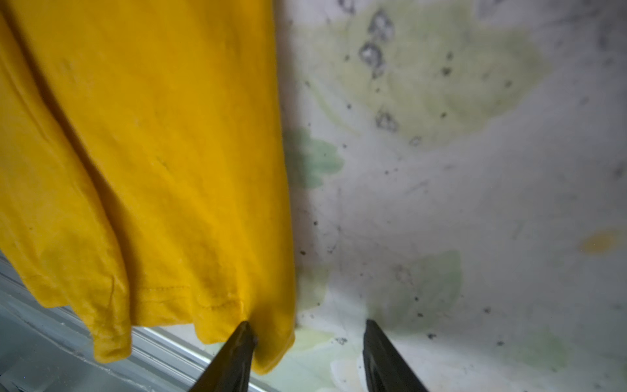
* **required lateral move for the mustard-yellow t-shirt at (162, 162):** Left.
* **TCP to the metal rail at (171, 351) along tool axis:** 0.05 m.
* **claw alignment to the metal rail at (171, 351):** 0.11 m to the left, 0.08 m down.
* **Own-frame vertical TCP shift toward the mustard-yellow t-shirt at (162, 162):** Up.
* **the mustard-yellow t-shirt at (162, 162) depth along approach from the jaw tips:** 0.02 m.
